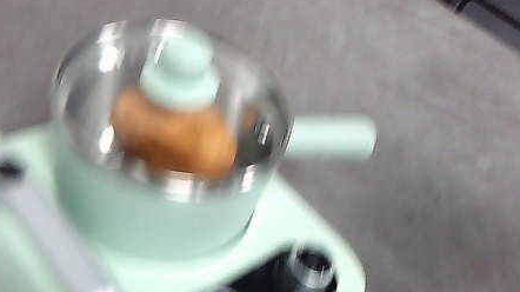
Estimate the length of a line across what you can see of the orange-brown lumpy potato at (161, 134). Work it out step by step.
Actual size ≈ 9.1 cm
Edges: (110, 121), (236, 153)
Size in pixels = √((236 - 110)² + (153 - 121)²) = 130 px
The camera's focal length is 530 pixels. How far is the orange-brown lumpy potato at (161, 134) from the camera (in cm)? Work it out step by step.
Distance = focal length · actual size / size in pixels = 530 · 9.1 / 130 = 37.1 cm
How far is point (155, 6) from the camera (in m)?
0.673
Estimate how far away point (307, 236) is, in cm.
41.1
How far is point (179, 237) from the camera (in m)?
0.339
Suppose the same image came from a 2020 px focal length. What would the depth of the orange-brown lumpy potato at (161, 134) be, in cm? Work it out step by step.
Distance = focal length · actual size / size in pixels = 2020 · 9.1 / 130 = 141.4 cm
